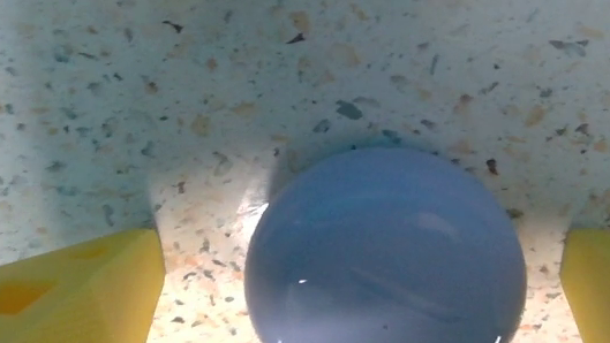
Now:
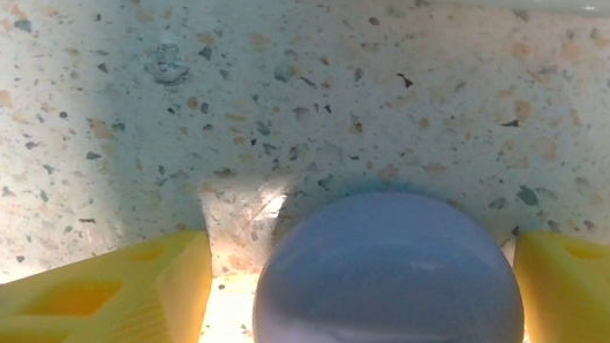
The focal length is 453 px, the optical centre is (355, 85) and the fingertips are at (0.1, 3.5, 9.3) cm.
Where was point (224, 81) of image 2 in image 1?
[13, 77]
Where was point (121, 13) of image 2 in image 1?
out of view
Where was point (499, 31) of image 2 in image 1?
out of view
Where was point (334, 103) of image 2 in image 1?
[120, 68]
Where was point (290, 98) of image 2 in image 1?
[78, 76]
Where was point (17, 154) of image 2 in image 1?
out of view
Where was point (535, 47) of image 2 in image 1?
out of view
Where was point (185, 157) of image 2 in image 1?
[13, 161]
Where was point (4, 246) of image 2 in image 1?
out of view
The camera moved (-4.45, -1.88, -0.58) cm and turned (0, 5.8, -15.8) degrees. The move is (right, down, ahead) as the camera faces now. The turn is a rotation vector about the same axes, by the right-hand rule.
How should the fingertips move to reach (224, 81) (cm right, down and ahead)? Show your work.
In image 1: (13, 77)
Lens distortion: small
Corrected for the turn = (13, 77) rotated by (0, -5.8, 15.8) degrees = (-48, -31)
Disparity in x = -48 - 224 = -272 px
Pixels from centre = -48 - 355 = -403 px
Depth = (focal length × move right - pixels from centre × move ahead) / disparity = (453 × (-4.45) - (-403) × (-0.58)) / (-272) = (-2015.85 - 233.74) / (-272) = -2249.59 / (-272) = 8.3 cm
Right of the camera = (x - centre x) × depth / focal length = (224 - 355) × 8.3 / 453 = -2.4 cm
Down from the camera = (y - centre y) × depth / focal length = (81 - 85) × 8.3 / 453 = -0.1 cm
From the fingertips = (right, down, depth) - fingertips = (-2.4, -0.1, 8.3) - (0.1, 3.5, 9.3) = (-2.5, -3.6, -1.0) cm
Would closing now pinch that exact spot? no
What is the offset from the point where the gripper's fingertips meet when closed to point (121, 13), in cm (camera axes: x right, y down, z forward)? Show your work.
In image 1: out of view, so can't triangulate
Estimated depth ≈ 7.8 cm
Right of the camera = (x - centre x) × depth / focal length = (121 - 355) × 7.8 / 453 = -4.0 cm
Down from the camera = (y - centre y) × depth / focal length = (13 - 85) × 7.8 / 453 = -1.2 cm
From the fingertips = (right, down, depth) - fingertips = (-4.0, -1.2, 7.8) - (0.1, 3.5, 9.3) = (-4.1, -4.7, -1.5) cm
Would closing now pinch that exact spot? no
